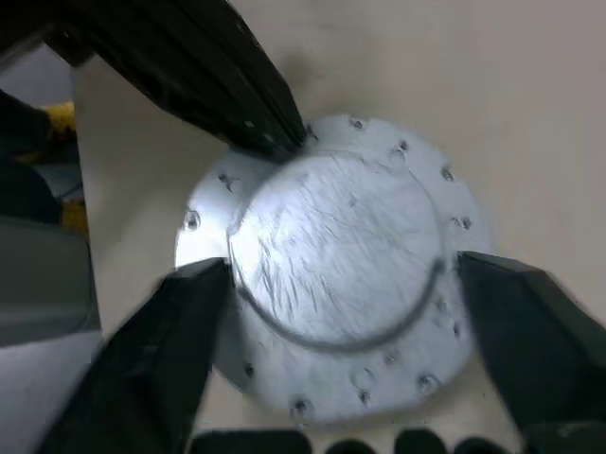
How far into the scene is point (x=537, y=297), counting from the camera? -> About 2.8 in.
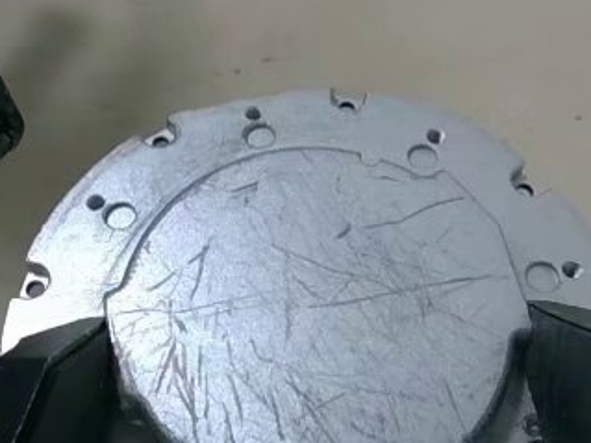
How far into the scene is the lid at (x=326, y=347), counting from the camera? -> About 3.8 in.
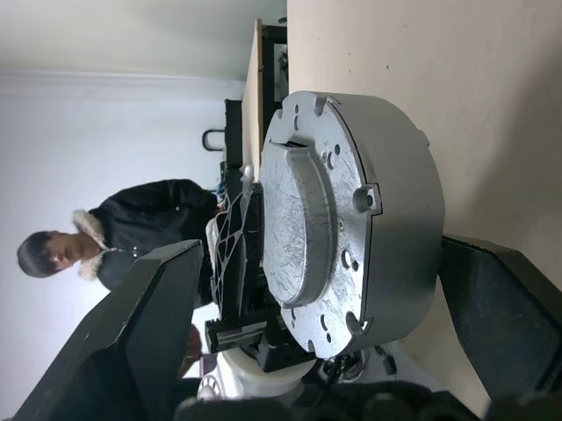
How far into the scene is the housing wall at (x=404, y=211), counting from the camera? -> About 3.3 in.
